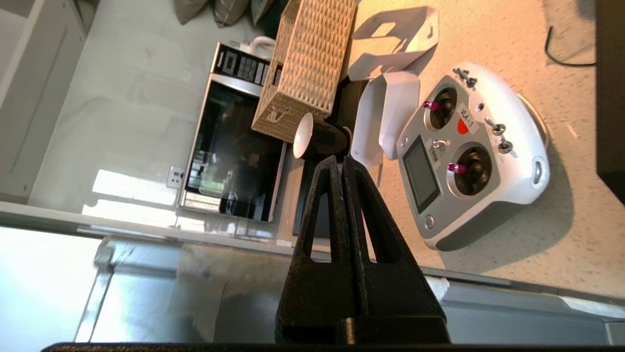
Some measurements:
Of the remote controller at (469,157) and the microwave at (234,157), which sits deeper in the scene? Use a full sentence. In this photo, of the remote controller at (469,157) and the microwave at (234,157), the more distant one is the microwave.
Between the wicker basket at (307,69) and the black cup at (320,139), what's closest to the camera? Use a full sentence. Depth-wise, of the wicker basket at (307,69) and the black cup at (320,139), the nearer is the black cup.
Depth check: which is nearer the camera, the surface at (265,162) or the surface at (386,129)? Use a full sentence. Comparing the surface at (265,162) with the surface at (386,129), the nearer to the camera is the surface at (386,129).
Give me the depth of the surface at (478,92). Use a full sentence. The z-distance from the camera to the surface at (478,92) is 29.4 cm.
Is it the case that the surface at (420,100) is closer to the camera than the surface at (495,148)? no
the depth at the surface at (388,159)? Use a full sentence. The surface at (388,159) is at a depth of 50.3 cm.
